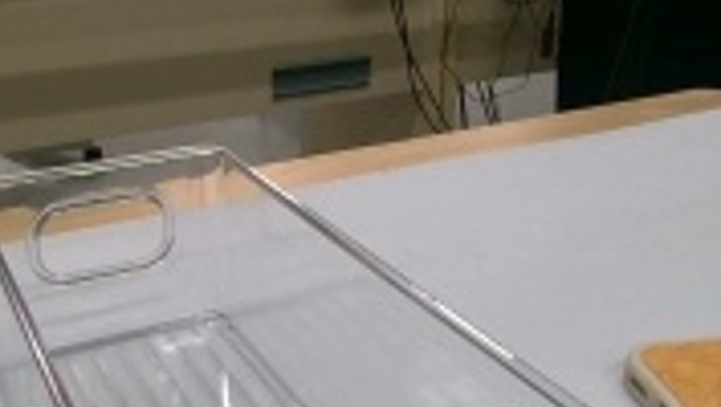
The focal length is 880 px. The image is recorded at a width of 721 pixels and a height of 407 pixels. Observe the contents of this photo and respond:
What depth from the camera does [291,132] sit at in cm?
172.1

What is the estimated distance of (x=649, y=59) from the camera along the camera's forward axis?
157.7 cm

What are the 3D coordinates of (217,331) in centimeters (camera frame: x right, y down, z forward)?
(-5.7, 5.1, 34.7)

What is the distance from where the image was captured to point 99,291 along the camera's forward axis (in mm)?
335

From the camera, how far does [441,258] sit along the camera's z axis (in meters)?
0.42

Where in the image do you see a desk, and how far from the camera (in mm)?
[140, 6], 1460 mm

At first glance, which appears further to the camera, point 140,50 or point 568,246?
point 140,50

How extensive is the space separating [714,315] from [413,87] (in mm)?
1454

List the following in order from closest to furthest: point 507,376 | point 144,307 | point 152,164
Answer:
point 507,376 → point 152,164 → point 144,307

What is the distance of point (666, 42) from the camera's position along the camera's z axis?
62.07 inches

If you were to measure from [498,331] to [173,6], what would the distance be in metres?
1.25

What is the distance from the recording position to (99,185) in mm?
309

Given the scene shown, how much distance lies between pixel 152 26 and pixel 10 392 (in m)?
1.27

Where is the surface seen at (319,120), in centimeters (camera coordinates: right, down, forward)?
(-8.5, -16.4, 174.0)

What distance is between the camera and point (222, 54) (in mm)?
1577

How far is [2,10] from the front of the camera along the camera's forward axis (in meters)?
1.34

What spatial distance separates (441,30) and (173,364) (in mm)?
1535

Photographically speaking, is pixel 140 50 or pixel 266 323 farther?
pixel 140 50
